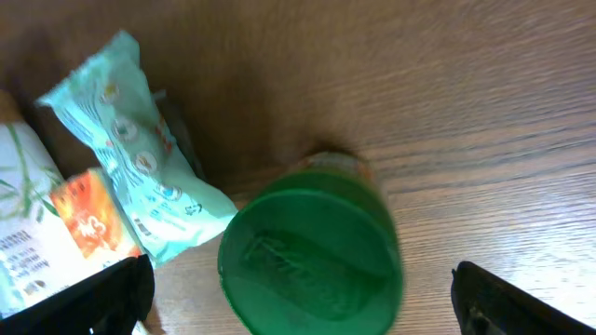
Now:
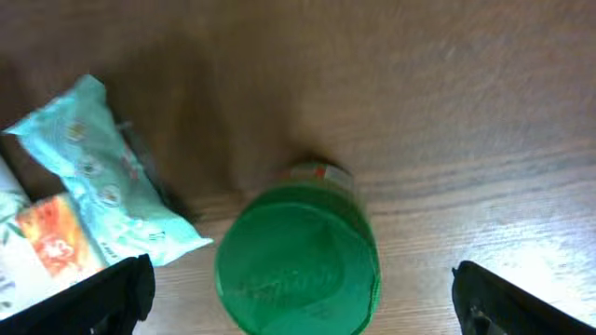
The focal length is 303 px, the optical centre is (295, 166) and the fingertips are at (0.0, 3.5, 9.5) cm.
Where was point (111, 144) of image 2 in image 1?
[145, 108]
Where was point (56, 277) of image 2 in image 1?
[89, 257]
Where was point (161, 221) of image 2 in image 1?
[197, 192]
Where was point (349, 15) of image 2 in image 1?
out of view
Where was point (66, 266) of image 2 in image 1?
[99, 245]
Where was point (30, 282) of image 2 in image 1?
[63, 261]
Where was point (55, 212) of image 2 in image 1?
[88, 187]
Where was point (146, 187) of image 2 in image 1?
[181, 159]
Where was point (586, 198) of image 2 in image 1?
out of view
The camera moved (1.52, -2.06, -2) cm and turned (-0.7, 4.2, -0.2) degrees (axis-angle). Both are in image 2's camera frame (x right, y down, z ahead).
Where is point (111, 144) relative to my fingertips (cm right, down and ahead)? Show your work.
Match in image 1: (145, 108)
Lens distortion: small
Without the rotation = (145, 108) rotated by (0.7, -4.2, 0.2) degrees = (116, 101)
Shift in y = 101 - 144 = -43 px
Pixels from centre = 101 - 166 = -65 px
Depth = (focal length * move down - pixels from centre * move ahead) / shift = (303 * (-2.06) - (-65) * (-2)) / (-43) = (-624.18 - 130) / (-43) = -754.18 / (-43) = 17.5 cm
Right of the camera = (x - centre x) * depth / focal length = (111 - 295) * 17.5 / 303 = -10.6 cm
Down from the camera = (y - centre y) * depth / focal length = (144 - 166) * 17.5 / 303 = -1.3 cm
From the fingertips = (right, down, depth) - fingertips = (-10.6, -1.3, 17.5) - (0.0, 3.5, 9.5) = (-10.6, -4.8, 8.0) cm
Would the fingertips close on that exact spot? no
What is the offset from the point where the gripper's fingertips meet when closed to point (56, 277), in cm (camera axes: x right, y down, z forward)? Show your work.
Match in image 1: (89, 257)
Lens distortion: small
Without the rotation = (89, 257) rotated by (0.7, -4.2, 0.2) degrees = (55, 257)
Shift in y = 257 - 277 = -20 px
Pixels from centre = 257 - 166 = 91 px
Depth = (focal length * move down - pixels from centre * move ahead) / shift = (303 * (-2.06) - 91 * (-2)) / (-20) = (-624.18 - (-182)) / (-20) = -442.18 / (-20) = 22.1 cm
Right of the camera ~ -17.7 cm
Down from the camera ~ 8.2 cm
From the fingertips = (right, down, depth) - fingertips = (-17.7, 8.2, 22.1) - (0.0, 3.5, 9.5) = (-17.7, 4.7, 12.6) cm
Would the fingertips close on that exact spot? no
